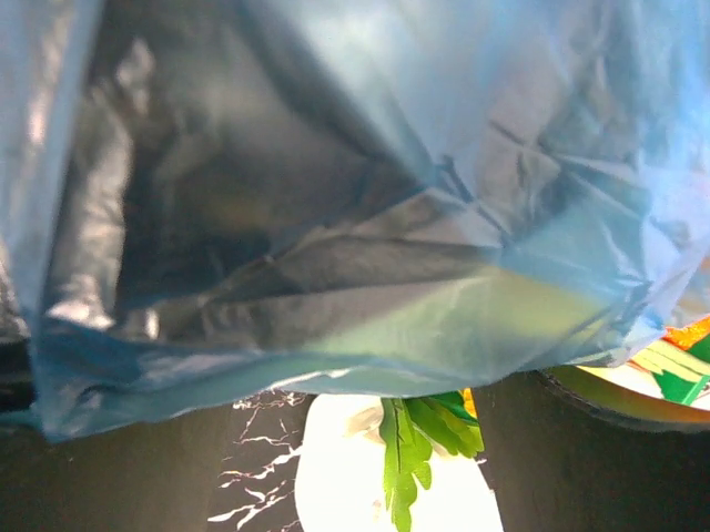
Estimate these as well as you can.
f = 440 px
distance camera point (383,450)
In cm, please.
29.7cm
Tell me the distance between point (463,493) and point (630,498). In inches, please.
11.1in
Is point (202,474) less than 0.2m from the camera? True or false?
True
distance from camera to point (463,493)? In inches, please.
12.2in
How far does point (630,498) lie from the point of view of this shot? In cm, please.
6.2cm
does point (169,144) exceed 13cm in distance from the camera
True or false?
False
